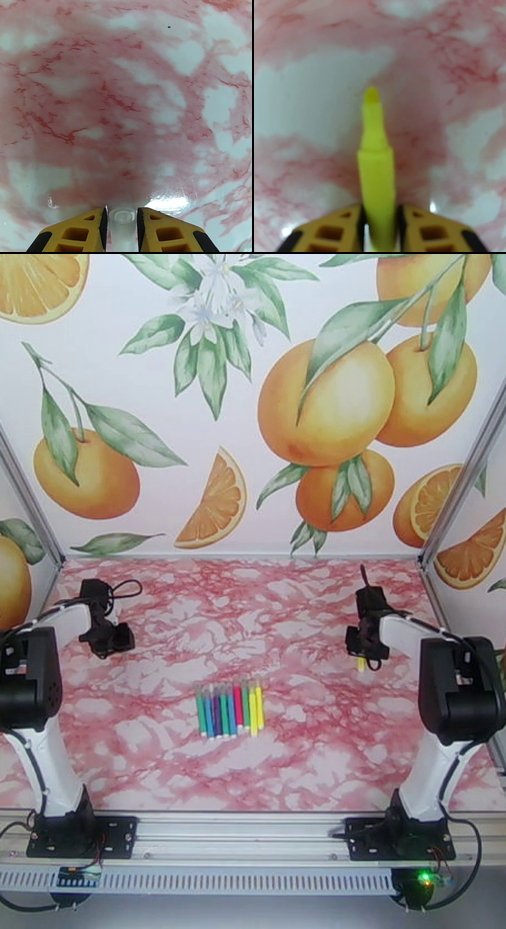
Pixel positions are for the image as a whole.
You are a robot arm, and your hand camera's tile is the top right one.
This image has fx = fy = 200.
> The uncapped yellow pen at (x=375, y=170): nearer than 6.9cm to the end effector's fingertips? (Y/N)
Y
